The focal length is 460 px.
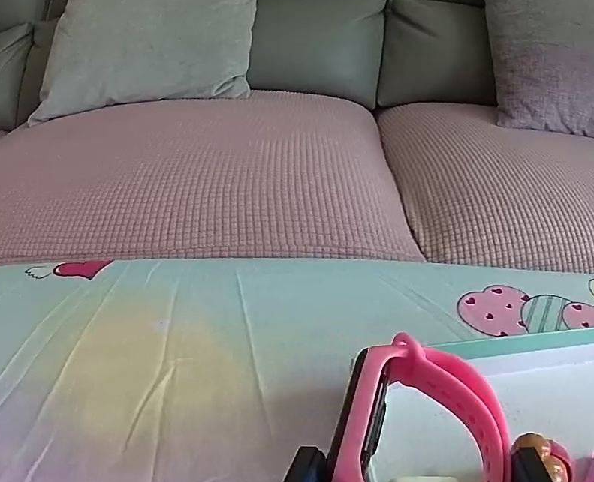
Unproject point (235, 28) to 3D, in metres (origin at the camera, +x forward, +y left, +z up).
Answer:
(0.746, 0.125, 0.374)

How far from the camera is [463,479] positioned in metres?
0.196

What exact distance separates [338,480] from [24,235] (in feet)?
1.487

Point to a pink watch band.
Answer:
(427,452)

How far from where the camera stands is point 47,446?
0.716ft

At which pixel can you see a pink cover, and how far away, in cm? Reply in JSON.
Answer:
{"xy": [266, 186], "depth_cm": 48.0}

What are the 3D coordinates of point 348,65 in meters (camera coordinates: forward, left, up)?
(0.855, -0.081, 0.345)

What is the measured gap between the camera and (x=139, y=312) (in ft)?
1.017

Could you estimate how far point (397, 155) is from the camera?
0.676 meters

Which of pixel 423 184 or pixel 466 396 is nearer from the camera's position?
pixel 466 396

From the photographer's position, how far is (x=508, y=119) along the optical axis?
697 millimetres

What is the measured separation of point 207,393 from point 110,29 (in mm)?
707

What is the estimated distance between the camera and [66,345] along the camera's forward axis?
283 mm

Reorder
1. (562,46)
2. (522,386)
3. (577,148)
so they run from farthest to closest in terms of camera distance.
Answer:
(562,46) > (577,148) > (522,386)

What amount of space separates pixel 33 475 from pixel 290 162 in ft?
1.367

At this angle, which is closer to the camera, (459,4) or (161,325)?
(161,325)

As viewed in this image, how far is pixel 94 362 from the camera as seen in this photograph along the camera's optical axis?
0.271 metres

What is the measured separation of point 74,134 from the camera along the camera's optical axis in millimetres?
631

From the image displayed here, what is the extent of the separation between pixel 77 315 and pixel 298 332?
0.164 meters

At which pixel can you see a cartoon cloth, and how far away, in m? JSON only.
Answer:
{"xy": [78, 411], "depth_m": 0.239}
